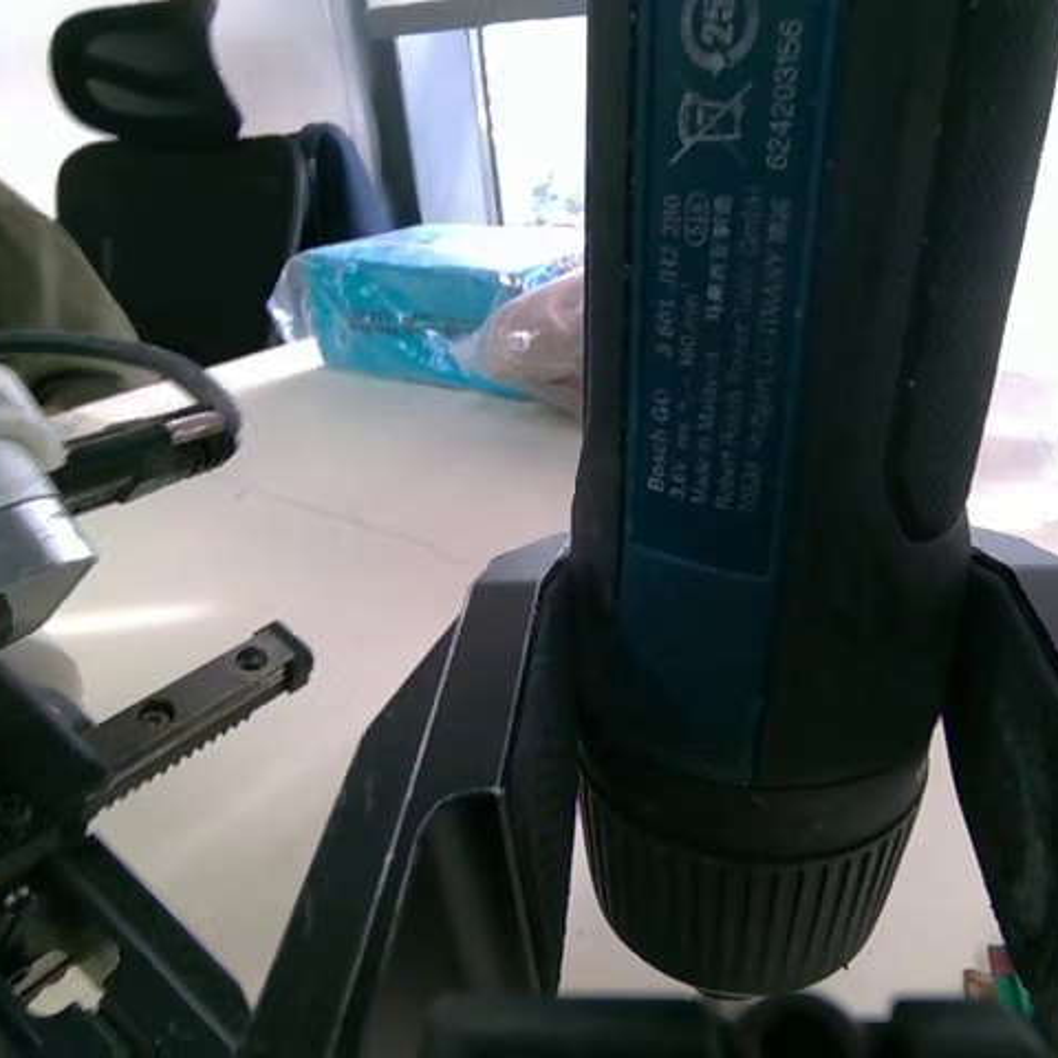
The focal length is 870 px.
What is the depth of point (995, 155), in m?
0.058
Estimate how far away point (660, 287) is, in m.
0.063
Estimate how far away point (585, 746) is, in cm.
8.5
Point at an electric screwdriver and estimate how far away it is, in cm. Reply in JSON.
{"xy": [814, 166], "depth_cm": 5.7}
